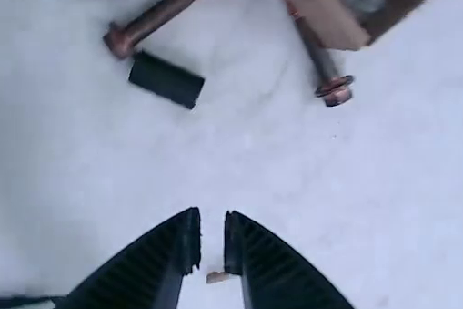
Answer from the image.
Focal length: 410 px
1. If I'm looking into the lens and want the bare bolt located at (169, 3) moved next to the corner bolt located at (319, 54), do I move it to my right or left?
Left
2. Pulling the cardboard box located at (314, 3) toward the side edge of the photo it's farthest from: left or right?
Left
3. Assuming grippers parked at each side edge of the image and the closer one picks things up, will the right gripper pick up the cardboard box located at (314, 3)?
Yes
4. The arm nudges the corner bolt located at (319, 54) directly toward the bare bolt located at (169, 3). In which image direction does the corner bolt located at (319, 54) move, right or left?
Left
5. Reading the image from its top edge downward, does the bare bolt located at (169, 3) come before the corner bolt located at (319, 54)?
Yes
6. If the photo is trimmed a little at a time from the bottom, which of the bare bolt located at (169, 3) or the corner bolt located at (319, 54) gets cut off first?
The corner bolt
